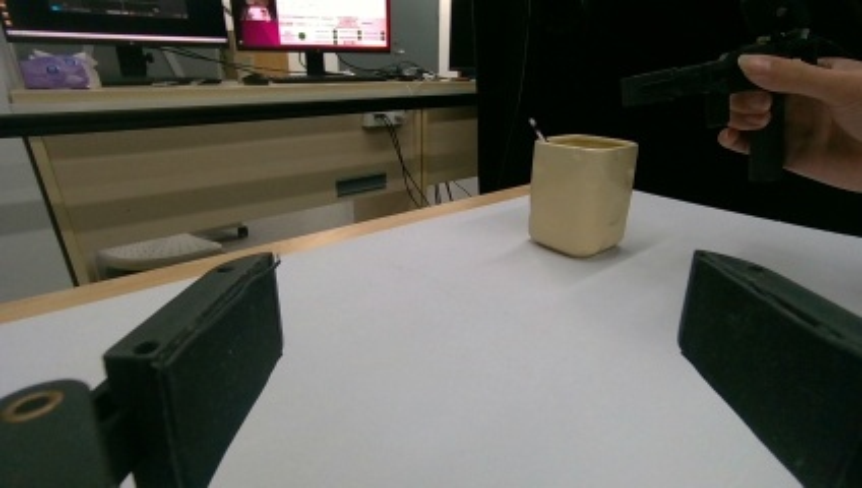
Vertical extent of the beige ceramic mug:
10.9 centimetres
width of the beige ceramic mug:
9.6 centimetres
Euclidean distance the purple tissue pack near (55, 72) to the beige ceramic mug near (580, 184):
134.8 centimetres
